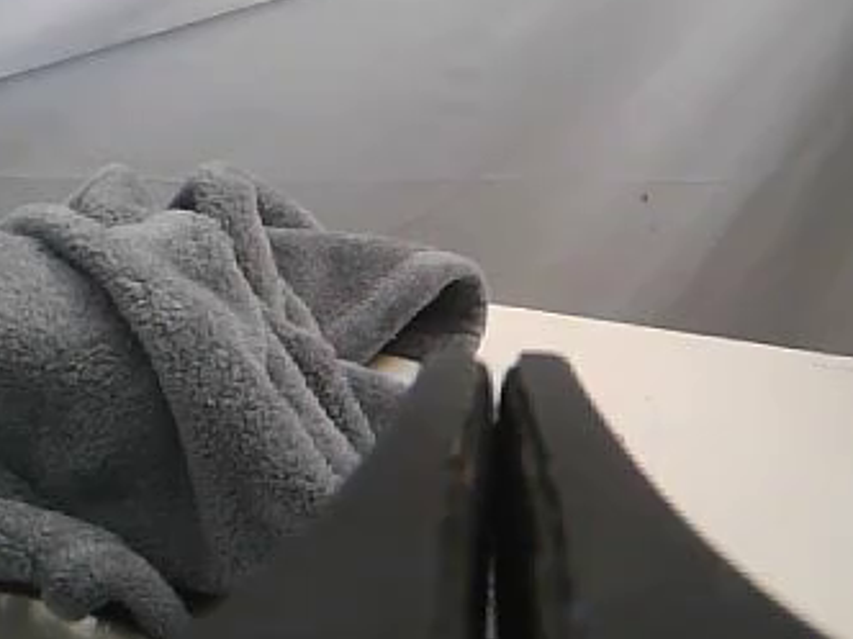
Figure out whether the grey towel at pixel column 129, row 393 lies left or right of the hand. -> left
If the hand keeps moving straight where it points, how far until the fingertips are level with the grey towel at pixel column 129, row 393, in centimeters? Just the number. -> 28.1
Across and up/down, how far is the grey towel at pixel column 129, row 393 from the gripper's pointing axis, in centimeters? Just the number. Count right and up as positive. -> [-11.8, -15.5]
